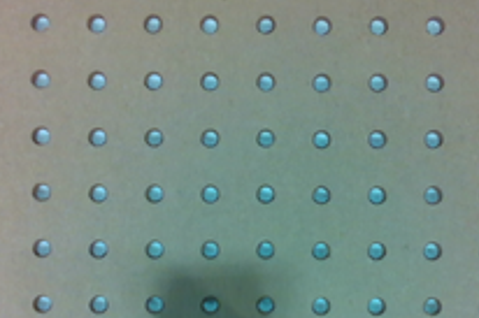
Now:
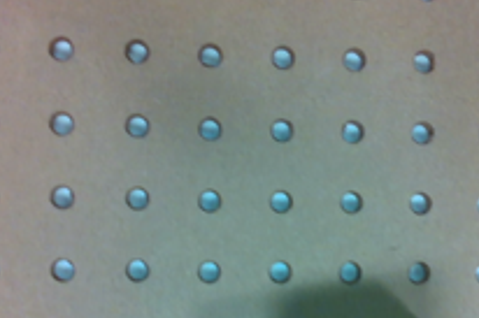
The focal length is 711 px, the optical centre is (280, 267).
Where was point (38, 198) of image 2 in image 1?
out of view
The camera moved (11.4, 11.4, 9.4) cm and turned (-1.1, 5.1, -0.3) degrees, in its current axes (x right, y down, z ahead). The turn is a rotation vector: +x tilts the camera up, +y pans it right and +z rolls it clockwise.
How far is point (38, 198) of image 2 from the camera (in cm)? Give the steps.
Same point in image 1: out of view, so can't triangulate
Estimated depth ≈ 24.0 cm
